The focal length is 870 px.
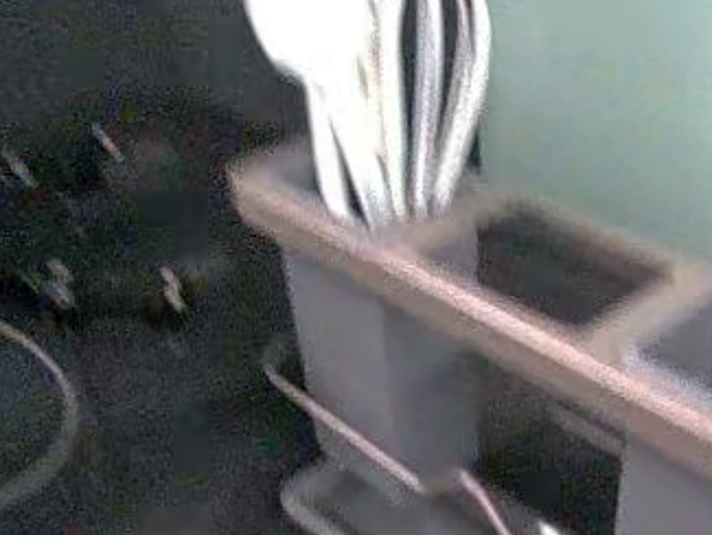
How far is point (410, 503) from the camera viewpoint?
36.4cm

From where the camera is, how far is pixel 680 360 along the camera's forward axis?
8.57 inches

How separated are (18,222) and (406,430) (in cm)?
19.6

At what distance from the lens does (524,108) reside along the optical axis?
0.935 meters

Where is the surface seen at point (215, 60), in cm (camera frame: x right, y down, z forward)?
(-13.0, -19.6, 88.4)

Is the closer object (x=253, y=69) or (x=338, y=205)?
(x=338, y=205)

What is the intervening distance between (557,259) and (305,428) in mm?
205

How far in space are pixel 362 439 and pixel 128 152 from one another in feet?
0.625

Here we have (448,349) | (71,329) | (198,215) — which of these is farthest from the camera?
(198,215)

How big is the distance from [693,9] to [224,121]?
425 millimetres

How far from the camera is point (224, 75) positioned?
2.935 ft

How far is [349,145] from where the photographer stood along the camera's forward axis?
28.1 centimetres

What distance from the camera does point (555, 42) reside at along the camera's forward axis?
872mm

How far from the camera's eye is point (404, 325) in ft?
0.932

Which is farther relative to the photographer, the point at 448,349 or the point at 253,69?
the point at 253,69

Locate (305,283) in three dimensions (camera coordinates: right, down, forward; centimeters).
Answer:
(-1.7, 0.6, 30.8)

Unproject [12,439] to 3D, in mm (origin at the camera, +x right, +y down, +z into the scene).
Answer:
(-168, 86, 446)

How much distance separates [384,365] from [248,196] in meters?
0.071

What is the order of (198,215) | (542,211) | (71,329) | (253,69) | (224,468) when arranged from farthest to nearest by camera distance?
(253,69) > (198,215) > (224,468) > (71,329) > (542,211)

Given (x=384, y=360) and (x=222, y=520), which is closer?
(x=384, y=360)

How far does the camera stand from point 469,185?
28.4cm

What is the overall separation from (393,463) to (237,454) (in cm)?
13.2

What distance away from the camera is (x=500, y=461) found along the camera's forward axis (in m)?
0.399
